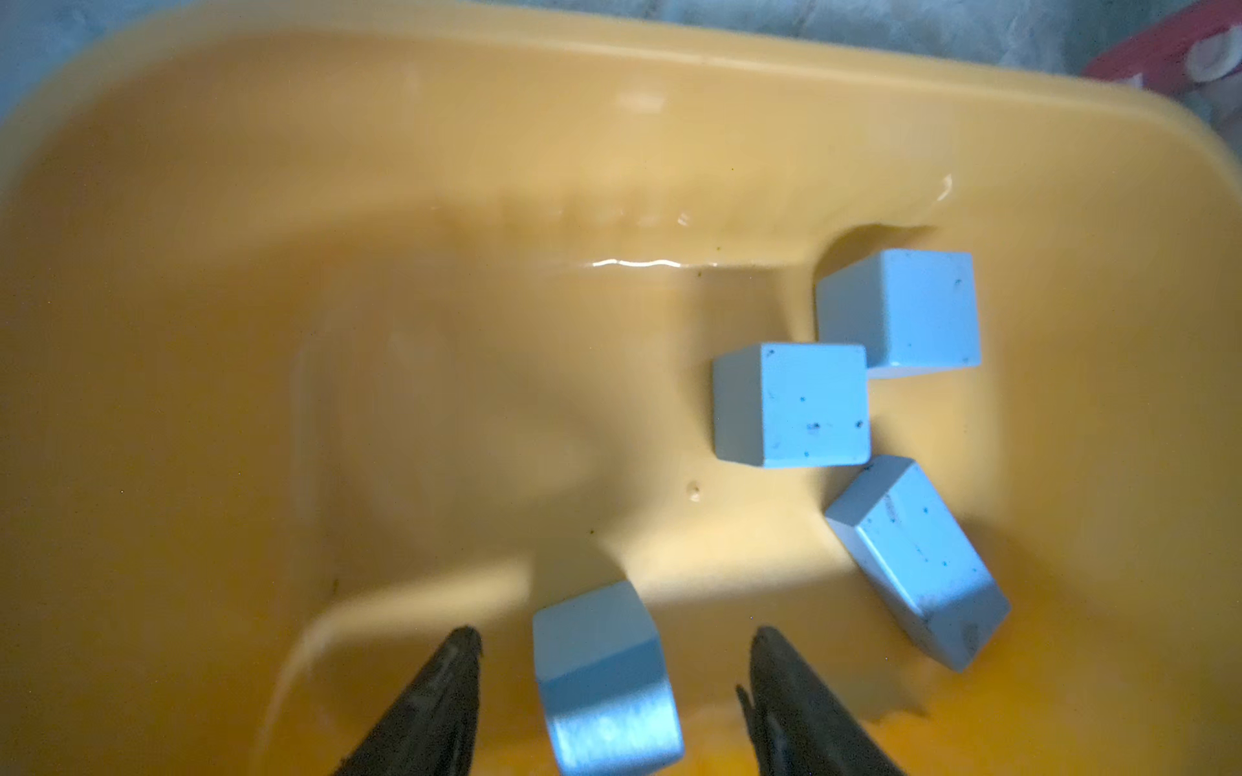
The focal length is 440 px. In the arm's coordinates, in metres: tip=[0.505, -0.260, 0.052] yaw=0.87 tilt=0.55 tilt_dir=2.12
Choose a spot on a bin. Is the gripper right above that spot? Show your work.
Bin: pixel (394, 246)
Where the gripper would land: (600, 606)
Error right in the image ≈ -0.054 m
Error up in the image ≈ 0.088 m
Image right, in the arm's axes = (cos(yaw), sin(yaw)) = (cos(0.87), sin(0.87)) = (0.645, 0.764)
Image up, in the arm's axes = (-sin(yaw), cos(yaw)) = (-0.764, 0.645)
Move = error right * image right + error up * image up = -0.054 * (0.645, 0.764) + 0.088 * (-0.764, 0.645) = (-0.102, 0.016) m
Target = tip + move = (0.505, -0.260) + (-0.102, 0.016) = (0.403, -0.244) m
Distance to move = sqrt((-0.102)^2 + 0.016^2) = 0.103 m
Lined up (within 0.02 m)? 0.103 >= 0.02, so no
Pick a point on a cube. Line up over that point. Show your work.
Cube: pixel (894, 526)
Where the gripper would land: (600, 606)
Error right in the image ≈ 0.090 m
Error up in the image ≈ 0.014 m
Image right, in the arm's axes = (cos(yaw), sin(yaw)) = (cos(0.87), sin(0.87)) = (0.645, 0.764)
Image up, in the arm's axes = (-sin(yaw), cos(yaw)) = (-0.764, 0.645)
Move = error right * image right + error up * image up = 0.090 * (0.645, 0.764) + 0.014 * (-0.764, 0.645) = (0.047, 0.078) m
Target = tip + move = (0.505, -0.260) + (0.047, 0.078) = (0.552, -0.182) m
Distance to move = sqrt(0.047^2 + 0.078^2) = 0.091 m
Lined up before moving (within 0.02 m)? 0.091 >= 0.02, so no
